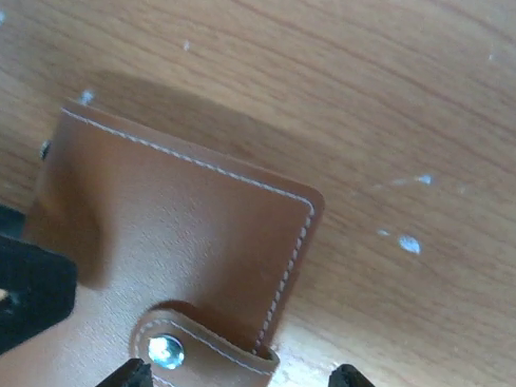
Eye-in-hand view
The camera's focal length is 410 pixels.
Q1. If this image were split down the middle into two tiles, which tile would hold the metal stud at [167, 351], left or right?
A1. left

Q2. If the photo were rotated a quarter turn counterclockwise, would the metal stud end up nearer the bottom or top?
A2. bottom

